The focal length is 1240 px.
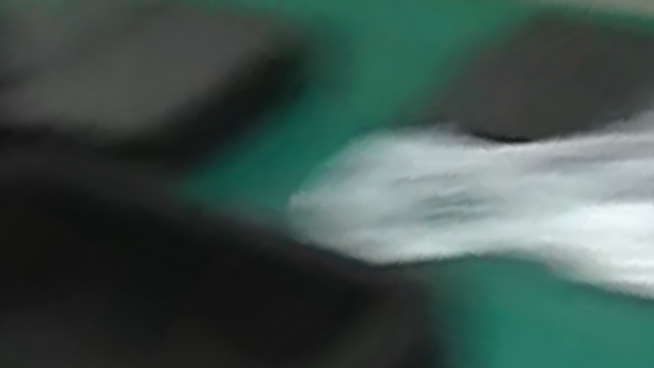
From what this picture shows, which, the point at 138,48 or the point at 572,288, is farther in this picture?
the point at 138,48

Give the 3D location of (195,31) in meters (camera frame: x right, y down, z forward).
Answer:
(-0.130, -0.151, 1.248)

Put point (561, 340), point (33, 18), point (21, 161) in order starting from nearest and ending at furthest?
point (561, 340)
point (21, 161)
point (33, 18)

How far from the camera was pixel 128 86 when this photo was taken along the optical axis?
121.1 cm

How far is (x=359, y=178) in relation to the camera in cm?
98.2

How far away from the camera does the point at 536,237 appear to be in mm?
895

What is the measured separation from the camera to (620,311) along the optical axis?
0.847 m

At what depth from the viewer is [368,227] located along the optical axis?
3.163ft

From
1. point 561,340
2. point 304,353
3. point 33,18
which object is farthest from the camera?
point 33,18

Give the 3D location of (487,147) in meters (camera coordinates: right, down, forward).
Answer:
(0.130, -0.029, 1.003)

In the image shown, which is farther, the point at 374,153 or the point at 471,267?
the point at 374,153

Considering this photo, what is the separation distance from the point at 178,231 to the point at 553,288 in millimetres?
290

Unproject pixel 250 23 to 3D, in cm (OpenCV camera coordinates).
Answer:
(-7.6, -16.1, 126.3)

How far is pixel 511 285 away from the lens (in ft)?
2.776

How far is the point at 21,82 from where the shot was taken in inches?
45.56

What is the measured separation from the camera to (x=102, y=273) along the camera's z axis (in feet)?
3.061

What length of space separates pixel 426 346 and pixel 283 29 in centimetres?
64.3

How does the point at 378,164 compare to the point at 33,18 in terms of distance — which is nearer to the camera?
the point at 378,164

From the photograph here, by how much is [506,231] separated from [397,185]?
0.108 meters

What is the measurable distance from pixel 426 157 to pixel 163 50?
0.356 metres

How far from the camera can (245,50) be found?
49.50 inches

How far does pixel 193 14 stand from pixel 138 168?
0.263 meters

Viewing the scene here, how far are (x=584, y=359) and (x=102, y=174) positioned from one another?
1.331 feet
